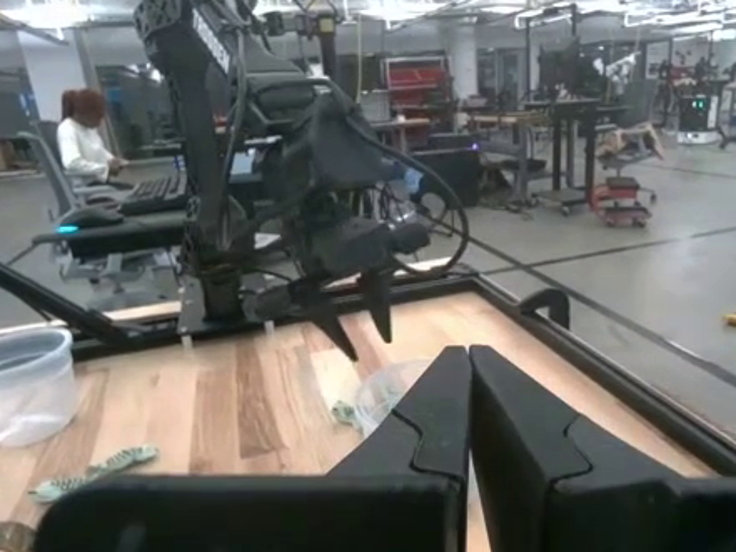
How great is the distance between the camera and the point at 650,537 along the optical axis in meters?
0.04

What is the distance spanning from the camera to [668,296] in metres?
2.83

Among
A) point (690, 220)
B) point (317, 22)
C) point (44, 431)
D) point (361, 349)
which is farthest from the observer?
point (690, 220)

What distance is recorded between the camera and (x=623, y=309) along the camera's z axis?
2.73 meters

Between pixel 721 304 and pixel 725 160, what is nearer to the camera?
pixel 721 304

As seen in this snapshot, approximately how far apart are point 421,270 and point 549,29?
4947 mm

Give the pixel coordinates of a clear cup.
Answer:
[9, 384]

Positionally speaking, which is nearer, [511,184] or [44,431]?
[44,431]

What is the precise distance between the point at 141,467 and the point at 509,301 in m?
0.49

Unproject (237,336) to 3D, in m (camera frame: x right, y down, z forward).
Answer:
(-0.173, 0.081, 0.749)

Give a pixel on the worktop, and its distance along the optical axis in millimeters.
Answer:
(241, 406), 579 millimeters

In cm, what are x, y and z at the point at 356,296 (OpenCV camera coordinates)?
(-1.5, 2.9, 79.8)

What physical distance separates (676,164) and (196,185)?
18.408 feet

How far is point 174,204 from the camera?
4.180ft

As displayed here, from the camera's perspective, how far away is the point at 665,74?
496.1 centimetres

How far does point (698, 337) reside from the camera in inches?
93.53

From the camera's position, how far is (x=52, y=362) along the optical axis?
54.3cm

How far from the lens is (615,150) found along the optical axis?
183.50 inches

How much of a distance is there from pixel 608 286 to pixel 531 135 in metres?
2.32
